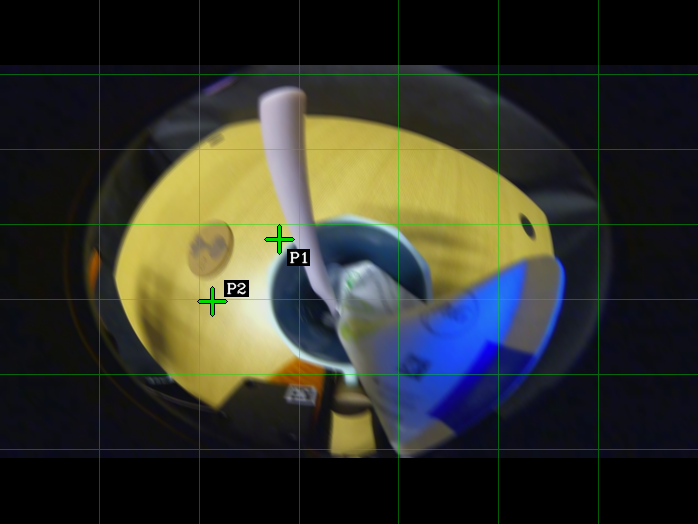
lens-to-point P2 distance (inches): 6
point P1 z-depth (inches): 7
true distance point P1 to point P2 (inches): 5
